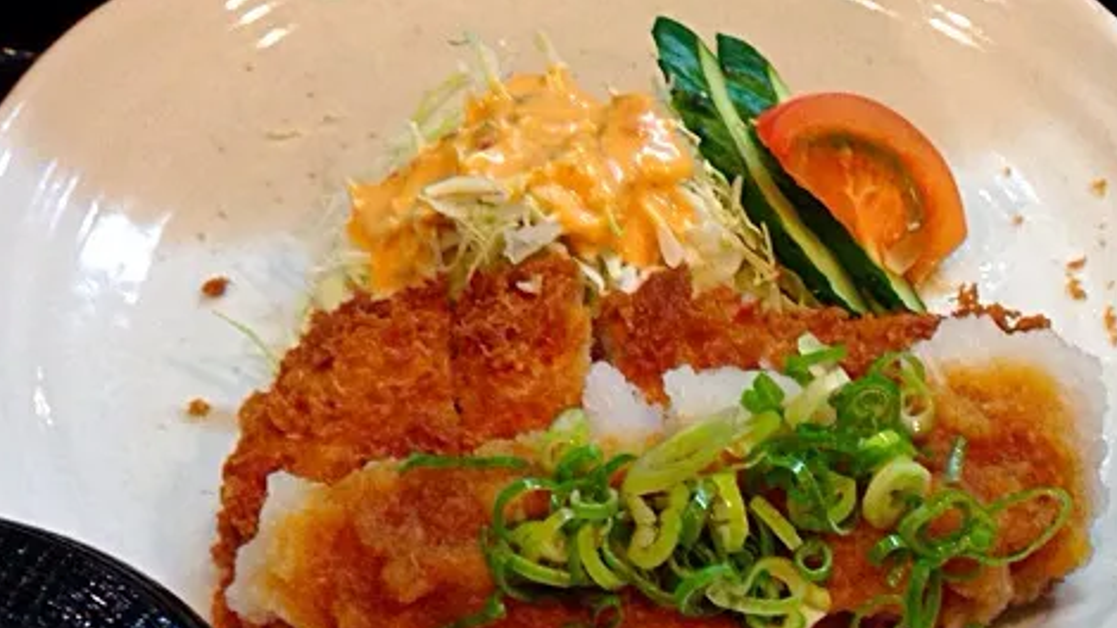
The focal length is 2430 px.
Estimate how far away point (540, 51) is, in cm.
53.2
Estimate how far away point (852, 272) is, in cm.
50.5
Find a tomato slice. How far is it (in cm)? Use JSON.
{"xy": [871, 177], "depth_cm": 51.5}
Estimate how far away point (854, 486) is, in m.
0.426
